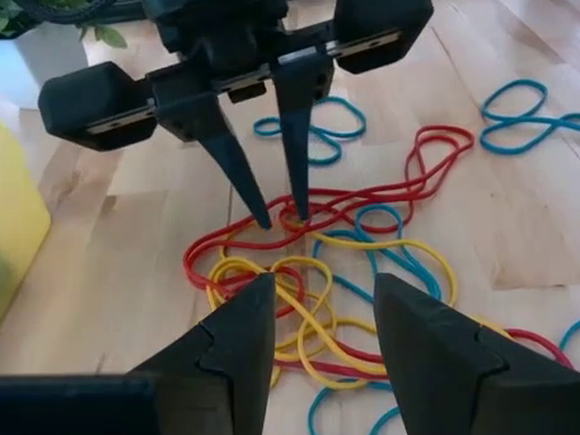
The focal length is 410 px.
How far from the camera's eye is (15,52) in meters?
0.311

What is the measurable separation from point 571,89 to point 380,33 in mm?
199

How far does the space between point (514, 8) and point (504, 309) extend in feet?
1.154

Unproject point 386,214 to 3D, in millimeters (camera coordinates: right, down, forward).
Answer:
(54, -2, 234)

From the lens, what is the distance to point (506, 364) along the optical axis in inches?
2.39

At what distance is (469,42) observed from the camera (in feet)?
1.197

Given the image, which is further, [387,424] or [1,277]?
[1,277]

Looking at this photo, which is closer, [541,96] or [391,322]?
[391,322]

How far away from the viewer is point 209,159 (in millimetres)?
288

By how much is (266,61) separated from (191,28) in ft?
0.125

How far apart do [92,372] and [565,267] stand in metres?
0.229

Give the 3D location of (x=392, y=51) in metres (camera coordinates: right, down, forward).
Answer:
(0.056, -0.090, 0.224)

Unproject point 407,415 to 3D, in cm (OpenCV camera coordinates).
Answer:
(2.4, 4.1, 8.5)

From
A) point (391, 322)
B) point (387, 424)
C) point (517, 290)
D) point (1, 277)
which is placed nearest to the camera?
point (391, 322)

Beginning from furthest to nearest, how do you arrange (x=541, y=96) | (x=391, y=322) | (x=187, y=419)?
1. (x=541, y=96)
2. (x=391, y=322)
3. (x=187, y=419)

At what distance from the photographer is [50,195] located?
28.1cm

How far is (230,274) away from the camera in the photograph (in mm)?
216

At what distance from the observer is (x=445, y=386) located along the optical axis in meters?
0.069

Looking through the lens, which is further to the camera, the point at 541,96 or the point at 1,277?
the point at 541,96

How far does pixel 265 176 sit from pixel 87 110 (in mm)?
115

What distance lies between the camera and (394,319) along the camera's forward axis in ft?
0.295

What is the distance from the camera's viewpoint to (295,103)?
0.644ft

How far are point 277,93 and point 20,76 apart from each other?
0.265 m
